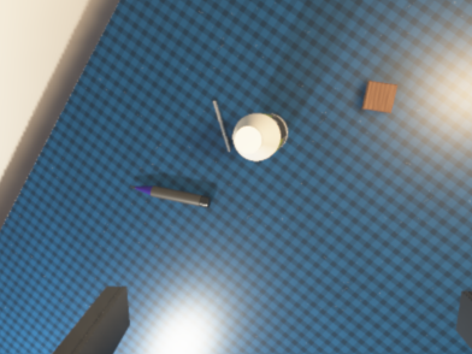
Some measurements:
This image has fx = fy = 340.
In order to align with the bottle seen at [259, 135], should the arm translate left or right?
Left, as far as I can tell.

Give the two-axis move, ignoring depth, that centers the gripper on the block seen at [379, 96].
14.6 cm right and 6.5 cm up.

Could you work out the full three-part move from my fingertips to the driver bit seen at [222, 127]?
7.0 cm left, 2.0 cm up and 41.5 cm forward, gripper frame.

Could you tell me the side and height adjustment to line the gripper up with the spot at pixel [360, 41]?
Just 12.4 cm right and 13.9 cm up.

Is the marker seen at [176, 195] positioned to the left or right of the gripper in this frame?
Left for the marker seen at [176, 195].

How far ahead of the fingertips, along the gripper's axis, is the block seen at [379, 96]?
36.2 cm ahead.

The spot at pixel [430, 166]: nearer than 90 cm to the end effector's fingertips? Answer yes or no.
Yes

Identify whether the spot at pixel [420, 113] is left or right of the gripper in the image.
My answer: right.

